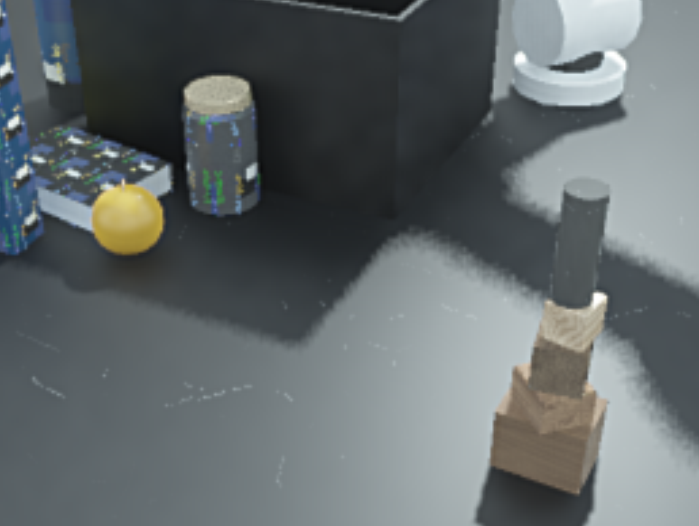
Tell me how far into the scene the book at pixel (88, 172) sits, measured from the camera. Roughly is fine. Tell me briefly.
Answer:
Maybe 1.2 m.
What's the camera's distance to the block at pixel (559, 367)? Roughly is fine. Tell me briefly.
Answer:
Somewhere near 0.8 m.
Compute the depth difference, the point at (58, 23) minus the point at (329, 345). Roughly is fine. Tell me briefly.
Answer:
By about 0.4 m.
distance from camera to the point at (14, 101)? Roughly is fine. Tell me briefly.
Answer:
The depth is 1.1 m.
